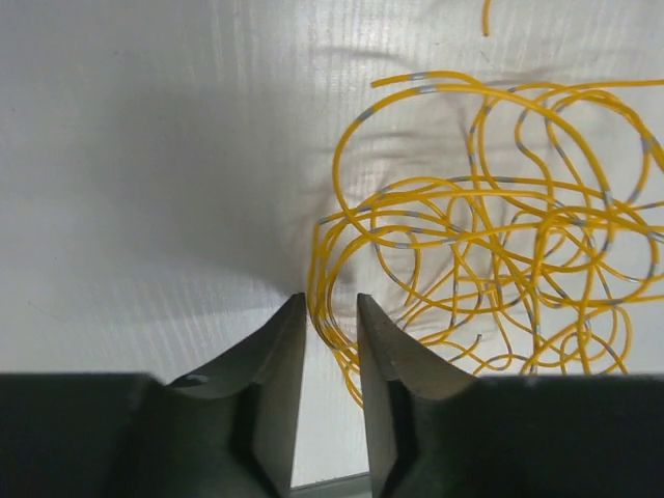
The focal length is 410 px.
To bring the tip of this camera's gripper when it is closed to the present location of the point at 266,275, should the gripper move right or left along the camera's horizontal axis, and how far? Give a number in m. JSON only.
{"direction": "left", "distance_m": 0.019}

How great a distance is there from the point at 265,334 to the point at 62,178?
0.074 metres

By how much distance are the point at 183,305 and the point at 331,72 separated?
0.092 m

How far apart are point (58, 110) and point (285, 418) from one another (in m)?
0.099

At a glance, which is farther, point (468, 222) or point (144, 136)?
point (468, 222)

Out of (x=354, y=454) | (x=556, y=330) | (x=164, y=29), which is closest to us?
(x=164, y=29)

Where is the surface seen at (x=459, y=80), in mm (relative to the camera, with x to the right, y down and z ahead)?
(40, -56, 118)

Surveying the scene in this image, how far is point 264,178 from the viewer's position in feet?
0.407

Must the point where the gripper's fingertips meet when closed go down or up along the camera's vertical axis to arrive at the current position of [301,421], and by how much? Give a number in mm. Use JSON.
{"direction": "down", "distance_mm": 57}

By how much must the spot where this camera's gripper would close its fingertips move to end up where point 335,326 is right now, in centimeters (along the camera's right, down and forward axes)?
(0.6, 0.7, 0.9)

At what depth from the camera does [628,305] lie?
18.8 centimetres

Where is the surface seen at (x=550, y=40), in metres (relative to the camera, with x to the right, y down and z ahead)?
(0.068, -0.068, 0.116)

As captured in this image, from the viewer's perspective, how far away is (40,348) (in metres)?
0.142

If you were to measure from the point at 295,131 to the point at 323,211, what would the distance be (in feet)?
0.092

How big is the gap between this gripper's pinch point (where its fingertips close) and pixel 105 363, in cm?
8.3

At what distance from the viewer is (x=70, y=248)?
12.5cm

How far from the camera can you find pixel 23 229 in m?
0.119

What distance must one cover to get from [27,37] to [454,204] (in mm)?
130

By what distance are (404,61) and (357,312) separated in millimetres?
89

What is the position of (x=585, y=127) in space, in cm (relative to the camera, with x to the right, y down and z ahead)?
(9.0, -4.8, 13.3)

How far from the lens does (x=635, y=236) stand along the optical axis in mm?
164

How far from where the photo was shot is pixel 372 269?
150 millimetres

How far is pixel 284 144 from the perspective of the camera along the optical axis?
0.392 feet

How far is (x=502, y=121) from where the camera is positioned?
0.417 feet

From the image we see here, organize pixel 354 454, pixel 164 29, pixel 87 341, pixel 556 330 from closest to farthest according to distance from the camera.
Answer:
pixel 164 29, pixel 87 341, pixel 556 330, pixel 354 454

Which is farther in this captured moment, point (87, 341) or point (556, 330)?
point (556, 330)

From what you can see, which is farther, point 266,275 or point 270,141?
point 266,275
